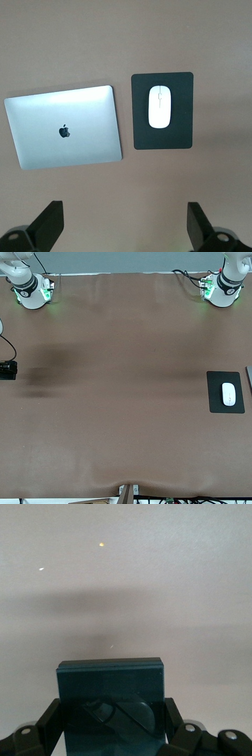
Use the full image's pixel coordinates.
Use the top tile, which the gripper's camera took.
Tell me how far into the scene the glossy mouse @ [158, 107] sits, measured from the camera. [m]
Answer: about 0.549 m
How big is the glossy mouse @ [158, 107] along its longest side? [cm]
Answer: about 11.1 cm
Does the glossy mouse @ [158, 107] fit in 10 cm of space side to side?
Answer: yes
